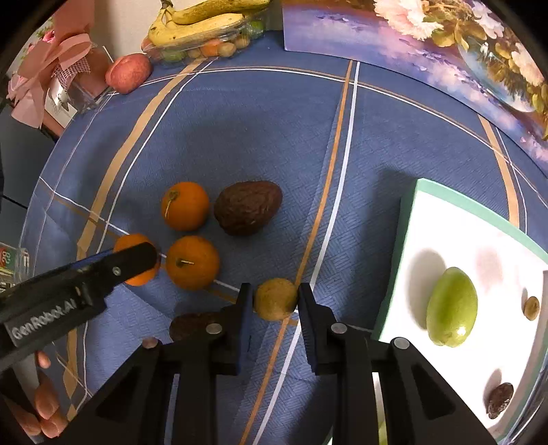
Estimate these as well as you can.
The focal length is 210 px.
Query: What is the depth value of the point at 165,338?
A. 13.2 centimeters
B. 56.4 centimeters
C. 27.3 centimeters
Result: A
Query: What distance is the small yellowish fruit seen at 276,299 from the camera at?
A. 5.4 centimeters
B. 11.0 centimeters
C. 2.7 centimeters
Result: B
Query: Measure the point at 178,278 to the small yellowish fruit seen at 276,299, straight line.
A. 13.5 centimeters
B. 6.2 centimeters
Result: B
Query: What's the camera's distance to the point at 246,267?
A. 24.0 centimeters
B. 8.1 centimeters
C. 4.7 centimeters
D. 13.9 centimeters
Result: D
Query: Depth estimate for the point at 137,296, please.
A. 1.7 centimeters
B. 7.1 centimeters
C. 14.3 centimeters
D. 3.5 centimeters
Result: C
Query: does the point at 292,293 sit closer to the lens than the point at 219,108 does
A. Yes
B. No
Result: A
